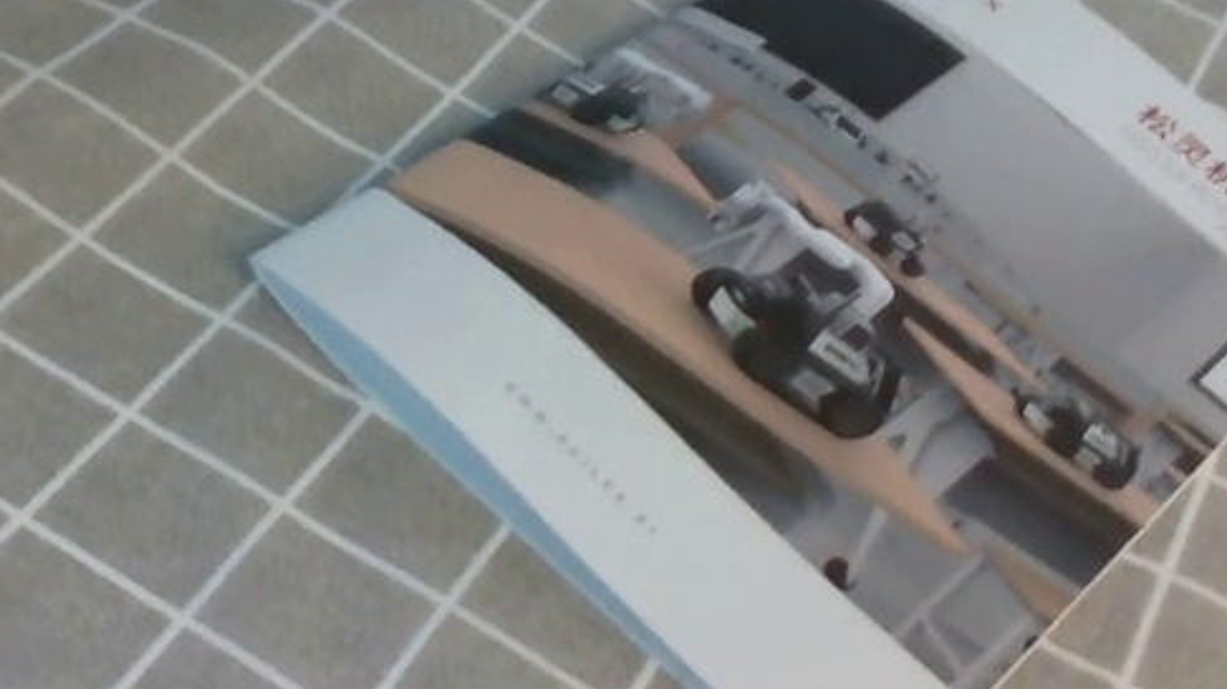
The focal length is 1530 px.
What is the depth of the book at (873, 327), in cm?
43.7
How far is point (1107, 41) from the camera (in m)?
0.51
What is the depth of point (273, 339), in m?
0.40
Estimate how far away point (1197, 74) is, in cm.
51.4
